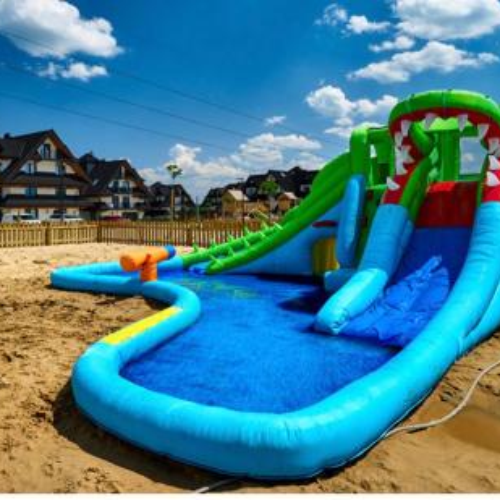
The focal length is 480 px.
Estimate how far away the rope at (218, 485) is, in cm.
295.5
